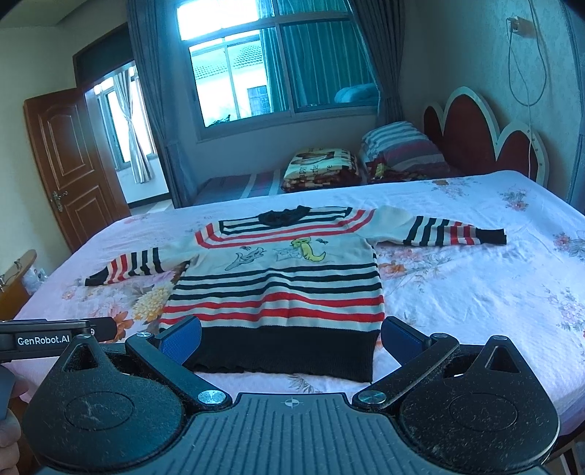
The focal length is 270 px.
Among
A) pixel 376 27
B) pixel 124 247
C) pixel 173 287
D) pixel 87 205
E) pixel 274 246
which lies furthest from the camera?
pixel 87 205

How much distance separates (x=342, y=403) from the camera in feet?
0.180

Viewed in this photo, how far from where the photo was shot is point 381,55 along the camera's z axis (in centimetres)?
171.6

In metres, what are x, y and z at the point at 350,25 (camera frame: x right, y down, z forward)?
(0.543, -2.043, 1.763)

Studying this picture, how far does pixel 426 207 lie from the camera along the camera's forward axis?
2.401 feet

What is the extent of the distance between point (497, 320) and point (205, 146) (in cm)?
242.4

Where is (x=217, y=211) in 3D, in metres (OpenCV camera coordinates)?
(-0.266, -0.153, 0.962)

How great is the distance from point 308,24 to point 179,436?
2.693 meters

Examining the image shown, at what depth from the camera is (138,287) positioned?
608mm

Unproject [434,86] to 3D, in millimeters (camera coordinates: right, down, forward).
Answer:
(1216, -1409, 1743)

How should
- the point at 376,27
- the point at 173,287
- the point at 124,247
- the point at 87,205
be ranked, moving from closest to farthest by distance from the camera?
the point at 173,287
the point at 124,247
the point at 376,27
the point at 87,205

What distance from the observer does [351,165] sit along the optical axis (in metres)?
1.677

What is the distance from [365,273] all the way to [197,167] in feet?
7.268

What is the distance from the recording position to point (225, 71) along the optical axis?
81.02 inches

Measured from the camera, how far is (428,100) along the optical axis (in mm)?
1869

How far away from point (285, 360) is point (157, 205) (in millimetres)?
4014

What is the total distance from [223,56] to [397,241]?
2400mm

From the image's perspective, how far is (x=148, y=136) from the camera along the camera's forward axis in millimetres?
3624

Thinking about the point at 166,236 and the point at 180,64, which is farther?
the point at 180,64

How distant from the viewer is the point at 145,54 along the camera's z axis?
1.600 m

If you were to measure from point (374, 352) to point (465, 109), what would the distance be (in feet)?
5.801

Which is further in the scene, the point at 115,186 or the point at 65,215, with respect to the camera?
the point at 115,186

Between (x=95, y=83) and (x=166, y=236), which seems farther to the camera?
(x=95, y=83)
